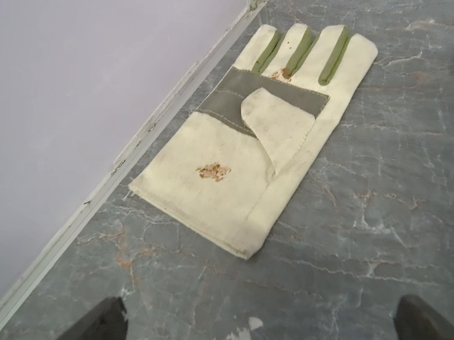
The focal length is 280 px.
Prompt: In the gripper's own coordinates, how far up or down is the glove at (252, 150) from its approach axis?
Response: down: 2.3 centimetres

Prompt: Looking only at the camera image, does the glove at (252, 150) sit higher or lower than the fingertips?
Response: higher

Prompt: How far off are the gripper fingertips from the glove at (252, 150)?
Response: approx. 16.6 centimetres

